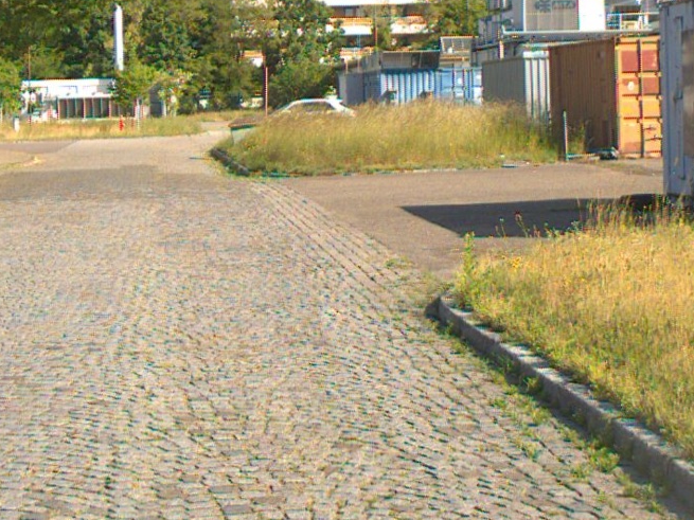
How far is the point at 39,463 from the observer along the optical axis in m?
7.32

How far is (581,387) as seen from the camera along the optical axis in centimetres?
901

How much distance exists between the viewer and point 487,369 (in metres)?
10.3

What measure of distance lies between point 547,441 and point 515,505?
4.26 feet

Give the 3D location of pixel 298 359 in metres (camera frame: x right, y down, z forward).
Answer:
(-0.30, 0.57, 10.44)

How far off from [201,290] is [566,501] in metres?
7.77

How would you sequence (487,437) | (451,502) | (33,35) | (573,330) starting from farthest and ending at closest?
(33,35), (573,330), (487,437), (451,502)

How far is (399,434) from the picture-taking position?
817cm

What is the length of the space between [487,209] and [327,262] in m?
6.65

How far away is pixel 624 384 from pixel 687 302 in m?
1.60

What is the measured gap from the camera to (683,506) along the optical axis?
22.8ft

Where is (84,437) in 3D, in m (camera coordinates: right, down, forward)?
(-1.20, 0.77, 7.82)

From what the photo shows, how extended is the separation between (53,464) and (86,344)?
3.66m

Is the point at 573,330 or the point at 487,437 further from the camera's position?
the point at 573,330

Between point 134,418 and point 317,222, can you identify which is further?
point 317,222

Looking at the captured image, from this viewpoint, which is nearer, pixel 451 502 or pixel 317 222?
pixel 451 502

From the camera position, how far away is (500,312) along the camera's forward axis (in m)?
11.5

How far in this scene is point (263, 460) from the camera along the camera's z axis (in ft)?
24.8

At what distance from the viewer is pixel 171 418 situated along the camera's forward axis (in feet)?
27.5

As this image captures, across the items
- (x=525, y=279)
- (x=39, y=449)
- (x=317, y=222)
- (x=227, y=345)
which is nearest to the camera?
(x=39, y=449)

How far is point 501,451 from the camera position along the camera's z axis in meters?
7.95

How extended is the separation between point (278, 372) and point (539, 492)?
322 cm

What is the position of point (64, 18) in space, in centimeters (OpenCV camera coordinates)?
(-915, -742, 5457)
